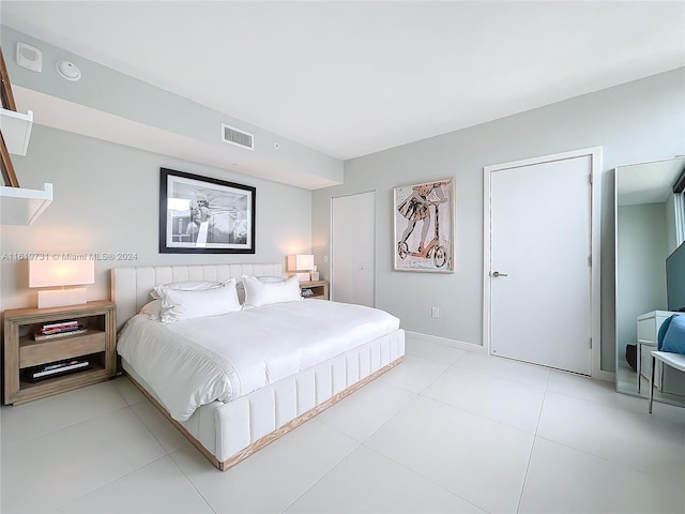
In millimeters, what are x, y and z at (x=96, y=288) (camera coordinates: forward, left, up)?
(2834, 2462, -316)

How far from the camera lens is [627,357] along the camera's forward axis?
246 cm

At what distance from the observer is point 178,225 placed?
3389 millimetres

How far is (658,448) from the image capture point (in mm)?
1718

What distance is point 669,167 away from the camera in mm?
2324

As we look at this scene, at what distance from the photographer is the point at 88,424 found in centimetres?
194

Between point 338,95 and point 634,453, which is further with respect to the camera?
point 338,95

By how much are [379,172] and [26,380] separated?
429cm

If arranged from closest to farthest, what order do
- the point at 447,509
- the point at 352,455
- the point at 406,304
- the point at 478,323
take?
the point at 447,509 → the point at 352,455 → the point at 478,323 → the point at 406,304

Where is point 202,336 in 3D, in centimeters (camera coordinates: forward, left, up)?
(207, 102, -58)

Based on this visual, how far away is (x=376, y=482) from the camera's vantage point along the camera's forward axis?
4.83ft

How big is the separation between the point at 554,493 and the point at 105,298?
3.88m

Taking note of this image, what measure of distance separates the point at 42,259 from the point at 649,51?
5196 mm

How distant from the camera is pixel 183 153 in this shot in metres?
3.18

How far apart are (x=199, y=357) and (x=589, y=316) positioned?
339 cm

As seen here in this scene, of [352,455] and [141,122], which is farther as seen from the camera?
[141,122]

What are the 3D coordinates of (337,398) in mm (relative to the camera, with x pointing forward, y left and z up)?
(2271, 39, -1139)

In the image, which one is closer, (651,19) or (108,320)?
(651,19)

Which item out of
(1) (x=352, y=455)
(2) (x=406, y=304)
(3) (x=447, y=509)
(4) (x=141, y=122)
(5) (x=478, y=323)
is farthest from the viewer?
(2) (x=406, y=304)

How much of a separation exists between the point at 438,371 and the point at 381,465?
1.45m

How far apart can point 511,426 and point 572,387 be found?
1074mm

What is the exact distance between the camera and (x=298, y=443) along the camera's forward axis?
177cm

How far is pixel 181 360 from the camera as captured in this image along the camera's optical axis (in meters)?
1.86
